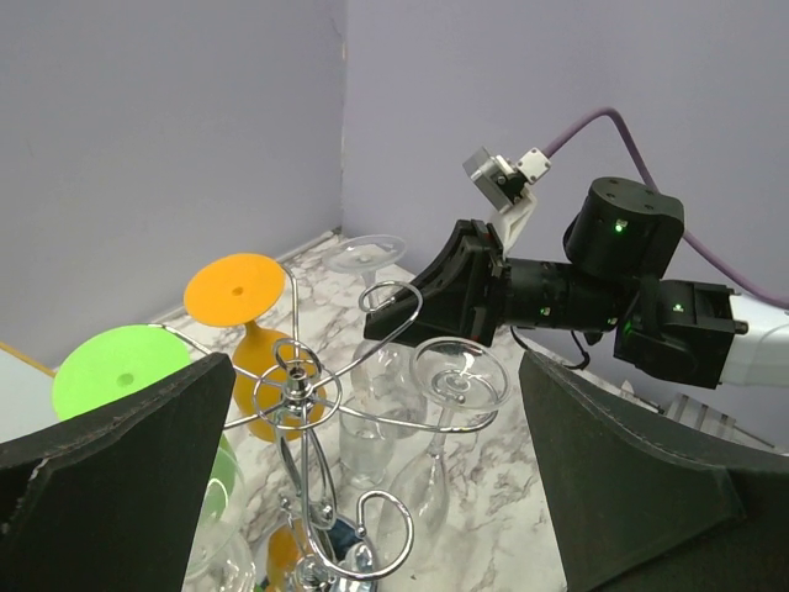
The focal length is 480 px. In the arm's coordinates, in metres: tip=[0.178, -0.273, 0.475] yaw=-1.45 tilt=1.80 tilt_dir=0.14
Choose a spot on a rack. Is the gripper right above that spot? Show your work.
Rack: at (291, 385)
Going straight down, the gripper lands: below the picture
Offset right in the picture ≈ -0.049 m
Offset up in the picture ≈ 0.103 m
Picture right, in the arm's axes = (cos(yaw), sin(yaw)) = (cos(-1.45), sin(-1.45)) = (0.121, -0.993)
Picture up, in the arm's axes = (-sin(yaw), cos(yaw)) = (0.993, 0.121)
Move = offset right × picture right + offset up × picture up = -0.049 × (0.121, -0.993) + 0.103 × (0.993, 0.121) = (0.096, 0.061) m
Goal = tip + move = (0.178, -0.273) + (0.096, 0.061) = (0.274, -0.212) m
Length of the move = √(0.096² + 0.061²) = 0.114 m
Lined up (within 0.02 m)? 0.114 ≥ 0.02, so no
